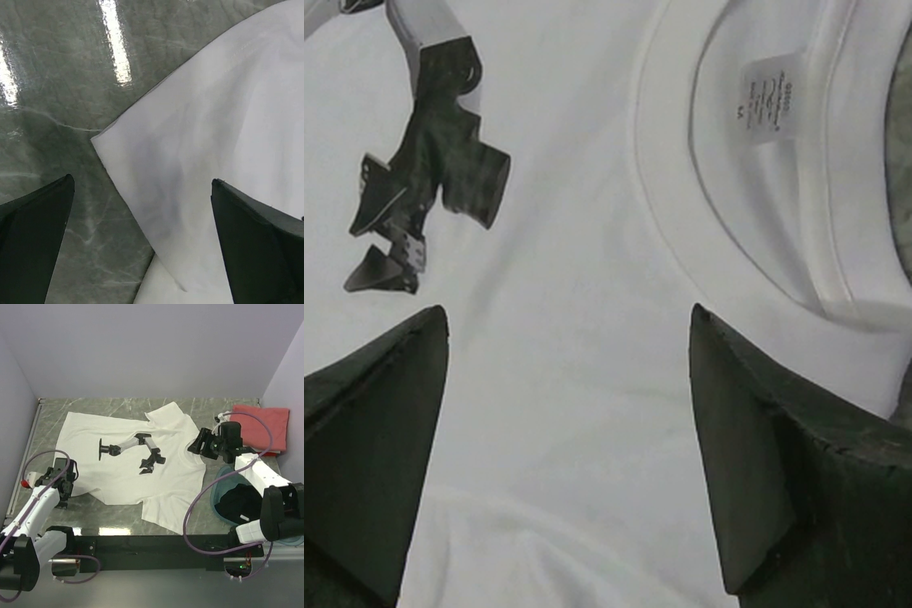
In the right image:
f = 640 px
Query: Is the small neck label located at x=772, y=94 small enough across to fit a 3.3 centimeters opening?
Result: yes
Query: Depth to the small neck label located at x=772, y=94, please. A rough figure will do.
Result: Its depth is about 22 centimeters.
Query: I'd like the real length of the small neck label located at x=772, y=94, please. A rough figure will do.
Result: My estimate is 3 centimeters.
